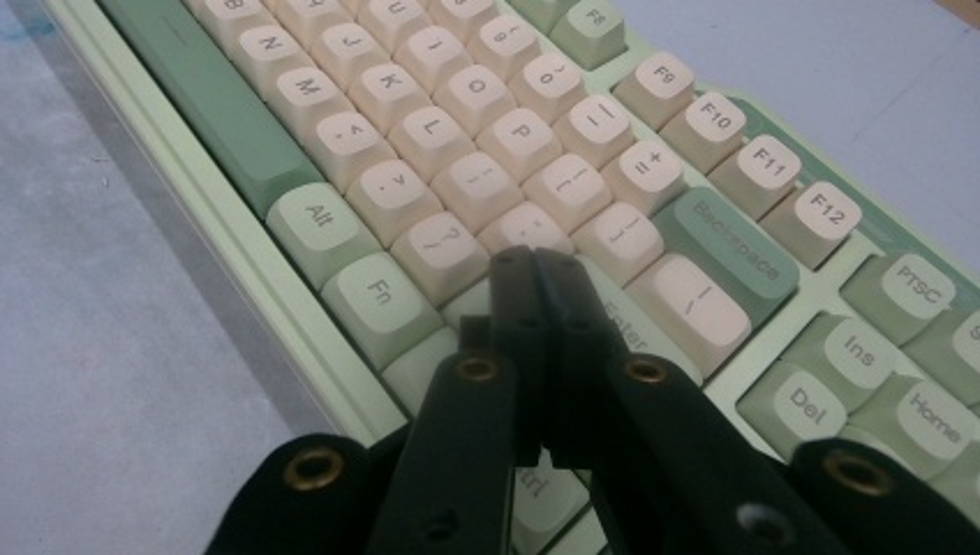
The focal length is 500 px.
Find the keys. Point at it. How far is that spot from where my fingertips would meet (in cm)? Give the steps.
Where the fingertips would meet: at (528, 316), depth ≈ 11.2 cm
Keys: at (680, 297), depth ≈ 11.5 cm
Forward = object depth - fingertip depth = 11.5 - 11.2 = 0.3 cm
Right of the fingertips ≈ 3.5 cm
Down from the fingertips ≈ -0.4 cm
Total distance = √(forward² + right² + down²) = √(0.3² + 3.5² + (-0.4)²) = 3.5 cm
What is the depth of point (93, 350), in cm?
11.7
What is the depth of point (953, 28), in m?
0.267
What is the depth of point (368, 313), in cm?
10.3
